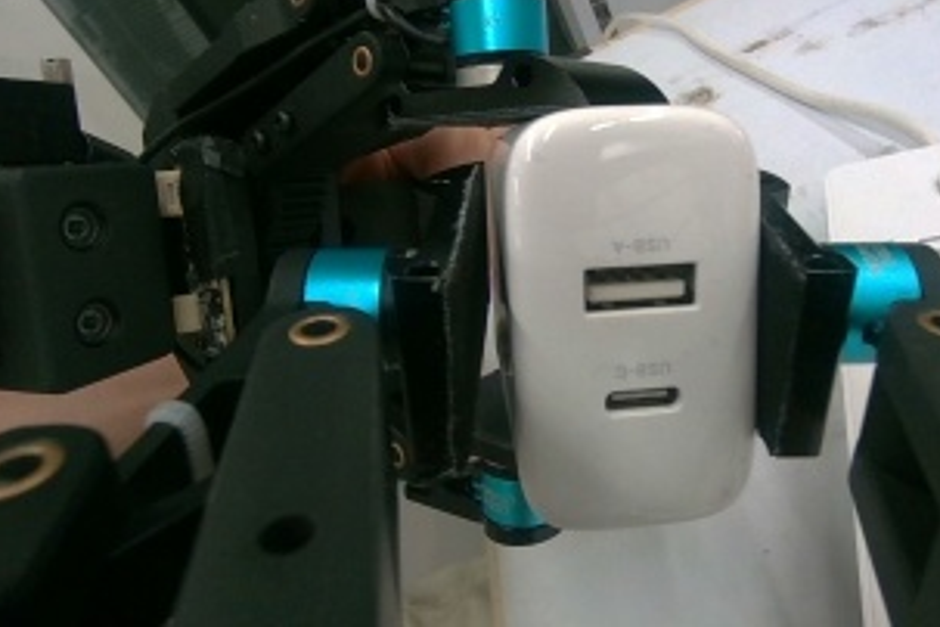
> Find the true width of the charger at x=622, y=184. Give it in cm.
3.5 cm
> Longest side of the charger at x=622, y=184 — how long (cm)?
5.7 cm
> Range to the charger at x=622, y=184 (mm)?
88 mm
